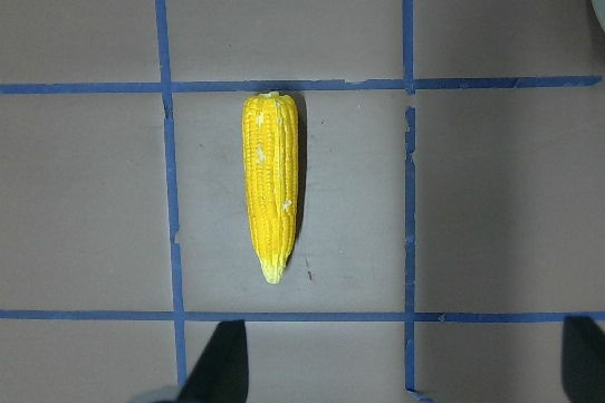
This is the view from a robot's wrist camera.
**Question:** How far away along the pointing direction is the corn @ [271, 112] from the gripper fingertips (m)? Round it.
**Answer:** 0.31 m.

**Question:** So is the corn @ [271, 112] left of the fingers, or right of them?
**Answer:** Left.

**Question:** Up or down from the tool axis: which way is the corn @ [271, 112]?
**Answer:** Up.

